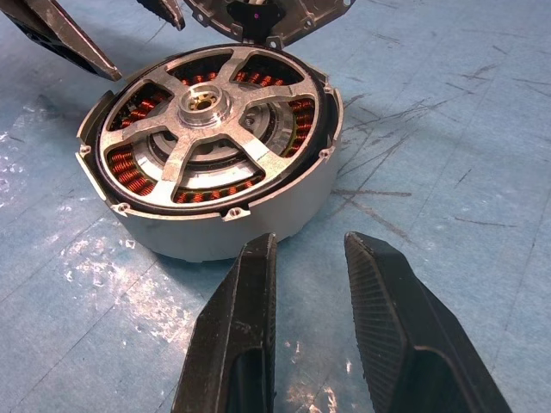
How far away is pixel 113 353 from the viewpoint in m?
0.112

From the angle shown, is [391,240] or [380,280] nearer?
[380,280]

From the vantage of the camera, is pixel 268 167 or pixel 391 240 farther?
pixel 391 240

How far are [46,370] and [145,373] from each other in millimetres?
35

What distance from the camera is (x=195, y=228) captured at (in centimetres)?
10.0

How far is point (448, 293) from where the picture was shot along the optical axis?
0.365ft

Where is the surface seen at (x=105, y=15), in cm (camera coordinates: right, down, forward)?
(-13.6, -15.6, 27.2)

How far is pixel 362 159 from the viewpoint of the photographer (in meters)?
0.151

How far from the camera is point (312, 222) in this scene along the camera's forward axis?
0.134 meters

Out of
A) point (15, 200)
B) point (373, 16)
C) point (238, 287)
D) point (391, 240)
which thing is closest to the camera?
point (238, 287)

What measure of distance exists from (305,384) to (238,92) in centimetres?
9.9

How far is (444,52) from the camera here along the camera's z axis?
19.1 cm

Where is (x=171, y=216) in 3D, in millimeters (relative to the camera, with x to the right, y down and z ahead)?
(-29, 2, 99)

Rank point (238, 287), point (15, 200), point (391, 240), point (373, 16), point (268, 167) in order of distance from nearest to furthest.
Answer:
point (238, 287) → point (268, 167) → point (391, 240) → point (15, 200) → point (373, 16)

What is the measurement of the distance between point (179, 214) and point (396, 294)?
64 millimetres

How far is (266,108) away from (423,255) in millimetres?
76

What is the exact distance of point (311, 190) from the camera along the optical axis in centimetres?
10.6

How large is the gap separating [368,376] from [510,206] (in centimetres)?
8.9

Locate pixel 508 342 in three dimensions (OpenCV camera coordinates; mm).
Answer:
(69, 39, 101)

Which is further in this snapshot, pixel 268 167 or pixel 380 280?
pixel 268 167

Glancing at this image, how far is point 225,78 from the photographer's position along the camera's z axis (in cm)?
12.9

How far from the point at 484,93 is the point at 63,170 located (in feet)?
0.695

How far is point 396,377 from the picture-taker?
64 mm
